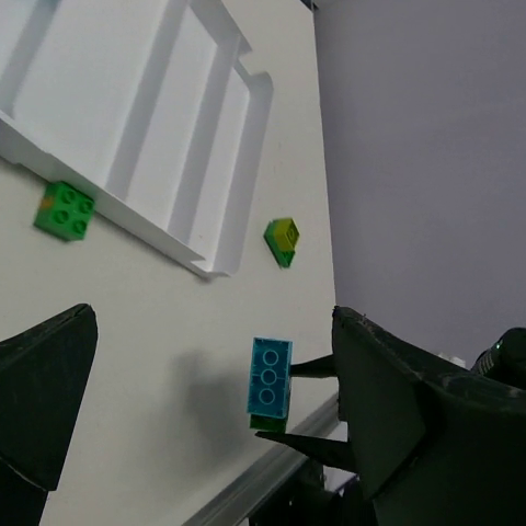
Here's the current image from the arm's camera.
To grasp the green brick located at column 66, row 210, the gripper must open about 3.4 cm.
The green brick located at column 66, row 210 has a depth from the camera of 30.1 cm.
